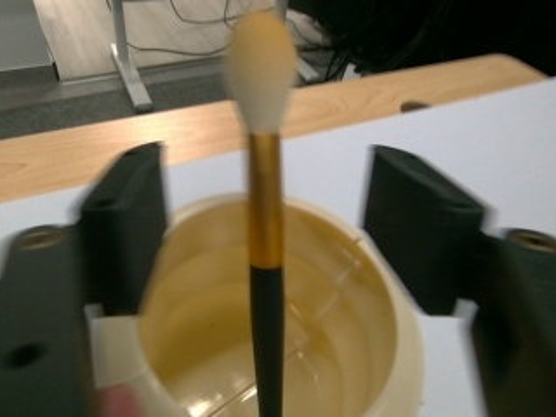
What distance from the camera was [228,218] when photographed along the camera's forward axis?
0.143 meters

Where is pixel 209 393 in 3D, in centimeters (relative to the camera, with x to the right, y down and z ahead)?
(-3.3, 8.8, 17.6)

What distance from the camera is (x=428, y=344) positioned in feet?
0.736

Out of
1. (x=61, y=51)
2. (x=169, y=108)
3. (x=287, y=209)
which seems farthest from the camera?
(x=61, y=51)

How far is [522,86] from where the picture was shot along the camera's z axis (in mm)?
478

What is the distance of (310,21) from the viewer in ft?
6.834

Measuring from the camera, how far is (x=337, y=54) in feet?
6.130

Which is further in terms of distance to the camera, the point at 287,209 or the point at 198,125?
the point at 198,125

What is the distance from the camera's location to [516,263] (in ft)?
0.233

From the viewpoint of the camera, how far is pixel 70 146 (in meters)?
0.313

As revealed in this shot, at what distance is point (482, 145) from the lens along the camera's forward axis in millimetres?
380

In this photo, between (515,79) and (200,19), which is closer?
(515,79)

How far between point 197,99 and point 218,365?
142.8cm

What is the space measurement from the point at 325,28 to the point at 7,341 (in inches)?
87.17

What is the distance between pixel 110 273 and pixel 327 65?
1869 millimetres

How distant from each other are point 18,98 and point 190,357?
4.973 ft

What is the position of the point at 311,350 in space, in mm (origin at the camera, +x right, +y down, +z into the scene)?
(16, 70, 189)

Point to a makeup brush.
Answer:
[264, 218]
